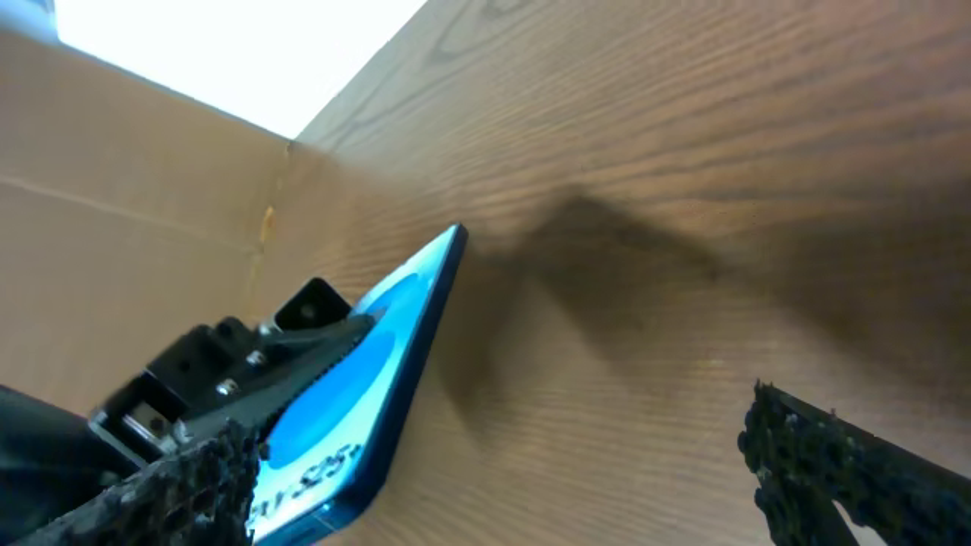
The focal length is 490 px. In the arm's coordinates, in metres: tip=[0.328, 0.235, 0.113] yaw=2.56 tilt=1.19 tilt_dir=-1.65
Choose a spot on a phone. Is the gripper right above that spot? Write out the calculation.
Phone: pixel (364, 381)
Where the gripper would land: (768, 494)
Offset right in the image ≈ -0.054 m
Offset up in the image ≈ 0.027 m
Image right, in the arm's axes = (cos(yaw), sin(yaw)) = (cos(2.56), sin(2.56)) = (-0.836, 0.549)
Image up, in the arm's axes = (-sin(yaw), cos(yaw)) = (-0.549, -0.836)
Move = offset right × image right + offset up × image up = -0.054 × (-0.836, 0.549) + 0.027 × (-0.549, -0.836) = (0.030, -0.052) m
New position = tip + move = (0.328, 0.235) + (0.030, -0.052) = (0.358, 0.183) m
Distance to move = √(0.030² + (-0.052)²) = 0.060 m
Lined up (within 0.02 m)? 0.060 ≥ 0.02, so no
